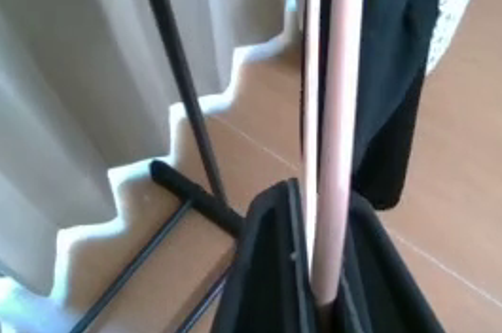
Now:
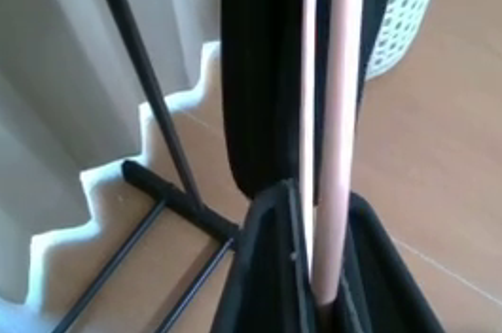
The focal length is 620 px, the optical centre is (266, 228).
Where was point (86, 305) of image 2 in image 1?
[109, 301]
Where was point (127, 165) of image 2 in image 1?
[155, 165]
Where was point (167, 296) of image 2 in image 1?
[189, 295]
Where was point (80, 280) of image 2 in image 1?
[105, 276]
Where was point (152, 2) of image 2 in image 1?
[189, 5]
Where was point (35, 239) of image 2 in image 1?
[61, 233]
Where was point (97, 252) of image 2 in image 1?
[123, 249]
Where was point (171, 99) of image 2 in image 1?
[204, 101]
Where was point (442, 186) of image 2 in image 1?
[468, 199]
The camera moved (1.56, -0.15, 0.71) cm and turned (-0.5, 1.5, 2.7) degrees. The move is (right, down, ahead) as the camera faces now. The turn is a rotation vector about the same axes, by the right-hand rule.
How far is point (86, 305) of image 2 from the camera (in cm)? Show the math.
Match in image 1: (109, 301)
Lens distortion: small
Corrected for the turn = (109, 301) rotated by (0.5, -1.5, -2.7) degrees = (95, 304)
Disparity in x = 95 - 86 = 9 px, too small to triangulate
Estimated depth ~ 119.3 cm
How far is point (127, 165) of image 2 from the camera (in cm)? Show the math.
Match in image 1: (155, 165)
Lens distortion: small
Corrected for the turn = (155, 165) rotated by (0.5, -1.5, -2.7) degrees = (135, 165)
Disparity in x = 135 - 127 = 8 px, too small to triangulate
Estimated depth ~ 128.2 cm
